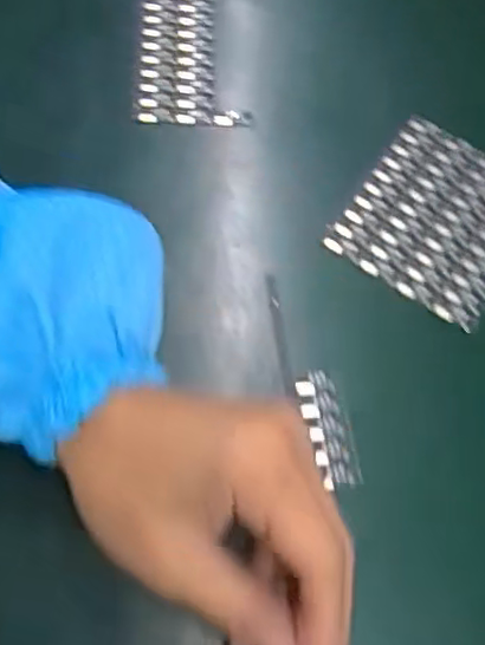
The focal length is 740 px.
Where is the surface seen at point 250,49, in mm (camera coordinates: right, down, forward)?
(4, -153, 401)

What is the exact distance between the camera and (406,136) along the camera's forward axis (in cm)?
38.8

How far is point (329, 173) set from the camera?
14.70 inches

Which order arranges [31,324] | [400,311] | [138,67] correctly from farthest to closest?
[138,67]
[400,311]
[31,324]

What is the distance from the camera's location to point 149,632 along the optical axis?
0.954ft

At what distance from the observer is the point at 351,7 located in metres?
0.424

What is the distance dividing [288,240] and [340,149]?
0.201 feet

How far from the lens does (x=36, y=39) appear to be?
1.288 feet

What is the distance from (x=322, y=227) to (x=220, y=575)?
7.05 inches

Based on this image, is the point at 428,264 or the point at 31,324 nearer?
the point at 31,324

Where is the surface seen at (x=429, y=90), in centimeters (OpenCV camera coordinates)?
(10.4, -13.1, 40.9)

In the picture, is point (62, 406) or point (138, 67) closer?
point (62, 406)

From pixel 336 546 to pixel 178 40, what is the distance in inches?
11.26

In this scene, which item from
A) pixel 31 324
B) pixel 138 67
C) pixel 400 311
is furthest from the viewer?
pixel 138 67

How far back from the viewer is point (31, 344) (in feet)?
0.840

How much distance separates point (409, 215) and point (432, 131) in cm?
5.6

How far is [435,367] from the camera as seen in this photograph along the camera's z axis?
0.346 m

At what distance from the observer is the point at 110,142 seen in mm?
369

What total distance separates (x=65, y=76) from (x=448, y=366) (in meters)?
0.244

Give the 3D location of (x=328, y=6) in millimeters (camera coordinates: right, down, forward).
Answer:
(50, -186, 422)

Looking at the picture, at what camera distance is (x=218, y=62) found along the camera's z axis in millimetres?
396

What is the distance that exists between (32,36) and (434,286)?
0.253 metres

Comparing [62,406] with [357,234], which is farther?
[357,234]
